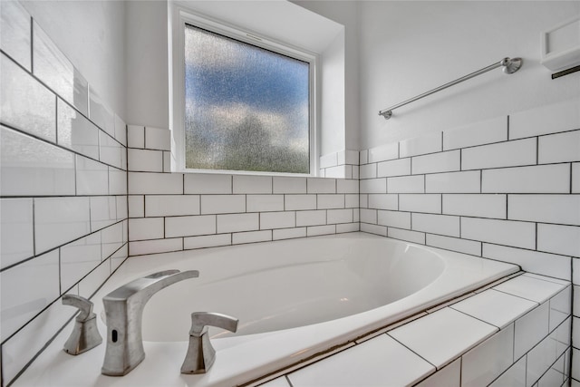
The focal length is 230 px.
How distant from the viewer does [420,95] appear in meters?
1.10

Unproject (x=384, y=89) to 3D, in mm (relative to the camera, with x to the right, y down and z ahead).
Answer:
(566, -623, 1364)

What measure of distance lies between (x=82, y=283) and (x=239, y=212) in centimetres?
69

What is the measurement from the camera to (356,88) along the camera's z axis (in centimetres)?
154

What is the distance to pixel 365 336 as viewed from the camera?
0.46 m

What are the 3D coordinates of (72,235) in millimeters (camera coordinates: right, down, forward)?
(-479, 92, 501)

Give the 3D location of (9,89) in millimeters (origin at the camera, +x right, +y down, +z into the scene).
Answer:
(-420, -156, 342)

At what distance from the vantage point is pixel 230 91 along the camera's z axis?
1407 mm

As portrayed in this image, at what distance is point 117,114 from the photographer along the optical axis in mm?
857

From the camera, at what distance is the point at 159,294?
78cm

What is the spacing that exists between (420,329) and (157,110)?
4.00ft

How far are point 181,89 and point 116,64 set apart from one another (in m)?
0.41

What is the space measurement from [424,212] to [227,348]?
42.9 inches

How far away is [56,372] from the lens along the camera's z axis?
1.14 ft

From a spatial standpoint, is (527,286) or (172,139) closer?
(527,286)

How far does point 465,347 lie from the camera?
423 millimetres

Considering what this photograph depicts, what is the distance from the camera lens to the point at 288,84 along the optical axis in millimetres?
1604

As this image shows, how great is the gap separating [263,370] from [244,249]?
772mm

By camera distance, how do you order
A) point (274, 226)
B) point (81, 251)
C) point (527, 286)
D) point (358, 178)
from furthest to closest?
point (358, 178) > point (274, 226) > point (527, 286) > point (81, 251)

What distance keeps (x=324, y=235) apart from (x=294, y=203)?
0.30 meters

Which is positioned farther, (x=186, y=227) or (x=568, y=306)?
(x=186, y=227)

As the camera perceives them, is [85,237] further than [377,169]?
No

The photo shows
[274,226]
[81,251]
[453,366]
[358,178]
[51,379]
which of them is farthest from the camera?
[358,178]
